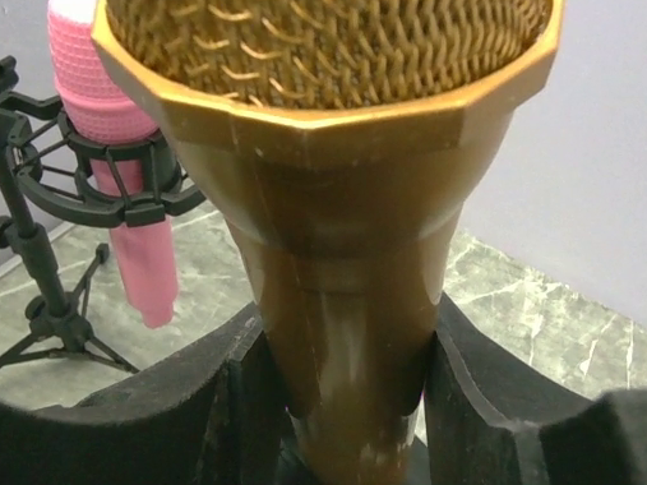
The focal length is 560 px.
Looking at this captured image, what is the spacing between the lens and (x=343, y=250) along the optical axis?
7.3 cm

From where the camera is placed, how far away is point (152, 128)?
0.852ft

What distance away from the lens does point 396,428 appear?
11.8cm

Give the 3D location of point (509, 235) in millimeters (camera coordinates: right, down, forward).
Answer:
(210, -8, 605)

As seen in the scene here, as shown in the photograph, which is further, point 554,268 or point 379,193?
point 554,268

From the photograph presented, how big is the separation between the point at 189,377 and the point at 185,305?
46.0 centimetres

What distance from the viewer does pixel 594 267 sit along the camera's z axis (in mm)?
568

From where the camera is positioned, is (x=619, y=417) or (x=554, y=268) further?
(x=554, y=268)

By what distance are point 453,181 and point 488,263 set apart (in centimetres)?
56.8

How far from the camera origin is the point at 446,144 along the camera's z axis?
60 mm

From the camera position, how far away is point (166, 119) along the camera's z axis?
0.06 m

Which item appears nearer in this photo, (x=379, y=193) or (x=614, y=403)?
(x=614, y=403)

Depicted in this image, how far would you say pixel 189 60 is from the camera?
57 millimetres

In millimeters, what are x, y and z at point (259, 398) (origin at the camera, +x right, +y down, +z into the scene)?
(-12, 30, 108)

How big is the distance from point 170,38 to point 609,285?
0.61 meters

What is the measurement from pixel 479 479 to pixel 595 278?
0.58m

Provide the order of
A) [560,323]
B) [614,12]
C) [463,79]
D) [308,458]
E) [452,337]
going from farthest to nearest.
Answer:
[560,323] > [614,12] > [308,458] > [452,337] > [463,79]

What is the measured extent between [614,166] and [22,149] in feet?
1.54

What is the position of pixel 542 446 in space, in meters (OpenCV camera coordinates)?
(0.018, 0.016, 0.043)

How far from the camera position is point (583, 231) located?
55.0 cm

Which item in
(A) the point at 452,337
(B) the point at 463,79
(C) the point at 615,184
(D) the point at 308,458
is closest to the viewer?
(B) the point at 463,79

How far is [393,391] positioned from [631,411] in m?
0.08

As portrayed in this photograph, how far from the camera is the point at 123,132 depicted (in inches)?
9.99
